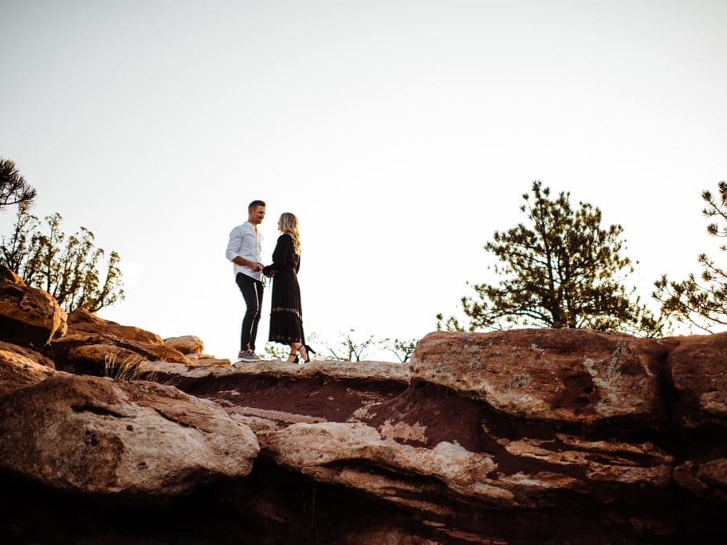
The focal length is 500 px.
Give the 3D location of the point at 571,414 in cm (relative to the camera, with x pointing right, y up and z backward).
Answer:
(171, -117, -404)

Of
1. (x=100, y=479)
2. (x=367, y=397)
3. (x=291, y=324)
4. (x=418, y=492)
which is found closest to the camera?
(x=100, y=479)

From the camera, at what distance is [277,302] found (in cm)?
805

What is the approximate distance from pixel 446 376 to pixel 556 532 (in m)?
1.54

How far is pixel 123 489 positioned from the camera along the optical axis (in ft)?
11.9

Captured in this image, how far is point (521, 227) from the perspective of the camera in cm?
1537

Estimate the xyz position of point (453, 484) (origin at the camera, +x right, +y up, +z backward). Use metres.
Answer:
(0.74, -1.73, -4.05)

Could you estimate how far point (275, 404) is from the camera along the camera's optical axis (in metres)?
6.54

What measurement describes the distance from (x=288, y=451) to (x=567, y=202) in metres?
13.0

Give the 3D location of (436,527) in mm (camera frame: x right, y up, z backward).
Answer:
(630, -2201, -4264)

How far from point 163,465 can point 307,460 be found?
127 cm

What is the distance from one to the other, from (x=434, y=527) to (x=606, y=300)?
36.6 feet

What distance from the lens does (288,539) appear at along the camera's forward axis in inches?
184

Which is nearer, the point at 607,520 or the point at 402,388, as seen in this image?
the point at 607,520

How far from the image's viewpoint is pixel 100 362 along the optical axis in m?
7.65

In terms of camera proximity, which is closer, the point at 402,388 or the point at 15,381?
the point at 15,381

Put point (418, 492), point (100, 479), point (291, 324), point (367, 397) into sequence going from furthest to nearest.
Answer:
point (291, 324), point (367, 397), point (418, 492), point (100, 479)

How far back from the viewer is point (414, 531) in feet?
14.3

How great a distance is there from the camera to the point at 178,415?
14.5ft

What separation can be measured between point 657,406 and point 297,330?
17.6ft

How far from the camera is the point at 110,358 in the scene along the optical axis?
7.58 metres

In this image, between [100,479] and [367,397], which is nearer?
[100,479]

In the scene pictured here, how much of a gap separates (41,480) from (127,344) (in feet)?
16.9
